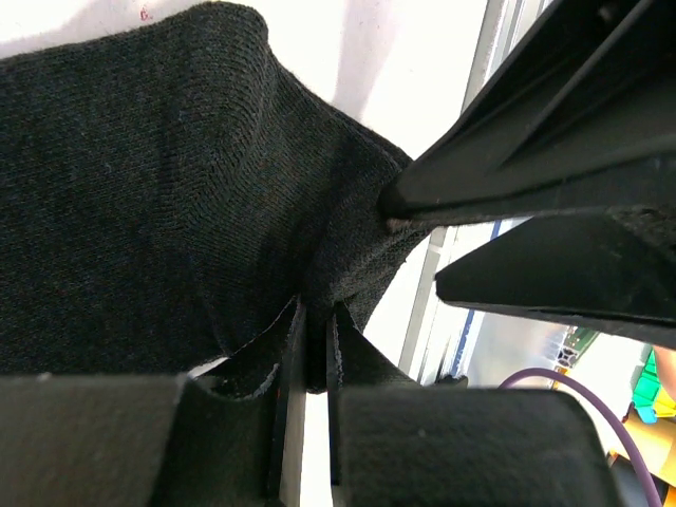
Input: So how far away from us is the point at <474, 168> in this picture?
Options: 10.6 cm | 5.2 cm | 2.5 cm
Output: 10.6 cm
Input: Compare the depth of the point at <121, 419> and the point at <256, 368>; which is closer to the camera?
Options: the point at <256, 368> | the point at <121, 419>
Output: the point at <121, 419>
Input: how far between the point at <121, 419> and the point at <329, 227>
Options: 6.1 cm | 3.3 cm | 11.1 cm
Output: 11.1 cm
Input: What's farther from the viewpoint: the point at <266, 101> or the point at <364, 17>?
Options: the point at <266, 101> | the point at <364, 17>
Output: the point at <364, 17>
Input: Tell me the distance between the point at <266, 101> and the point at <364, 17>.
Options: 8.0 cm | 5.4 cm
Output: 5.4 cm
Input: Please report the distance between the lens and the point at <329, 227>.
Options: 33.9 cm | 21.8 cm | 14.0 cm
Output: 14.0 cm
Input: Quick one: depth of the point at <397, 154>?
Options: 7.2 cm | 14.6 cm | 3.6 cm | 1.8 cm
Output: 14.6 cm
